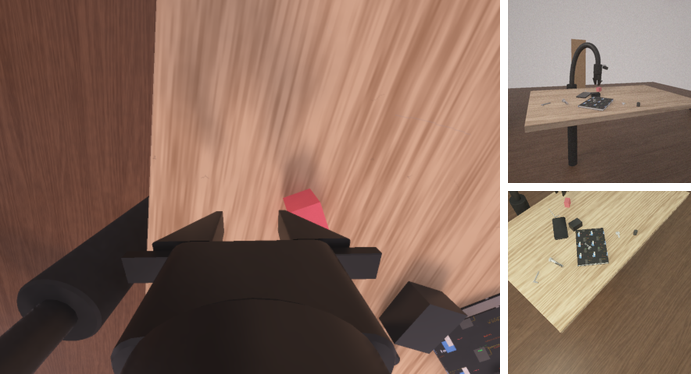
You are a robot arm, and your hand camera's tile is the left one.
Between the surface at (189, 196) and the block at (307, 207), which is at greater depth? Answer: That's the surface at (189, 196).
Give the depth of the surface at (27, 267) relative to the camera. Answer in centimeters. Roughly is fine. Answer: Depth: 124 cm.
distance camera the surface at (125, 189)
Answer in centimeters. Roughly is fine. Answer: Roughly 103 cm from the viewpoint.
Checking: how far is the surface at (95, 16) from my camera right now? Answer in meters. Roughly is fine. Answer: Estimated at 0.79 m.
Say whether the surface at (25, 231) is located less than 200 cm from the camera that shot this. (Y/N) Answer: Y
